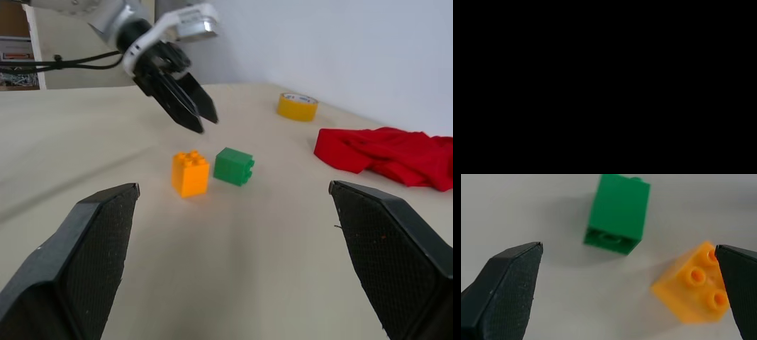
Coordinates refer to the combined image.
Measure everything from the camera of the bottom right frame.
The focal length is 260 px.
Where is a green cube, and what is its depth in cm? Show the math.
Location: (618, 213)
Edge pixels: (608, 250), (629, 177)
Span in pixels = sqrt((629 - 608)^2 + (250 - 177)^2) = 76 px
Physical span: about 4.7 cm
Distance from the camera = focal length * physical span / span in pixels = 260 * 4.7 / 76 = 16.1 cm
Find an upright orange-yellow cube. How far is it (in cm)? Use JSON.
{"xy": [695, 284], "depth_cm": 13.1}
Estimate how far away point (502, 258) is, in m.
0.076
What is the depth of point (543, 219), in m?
0.169
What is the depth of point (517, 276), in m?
0.076
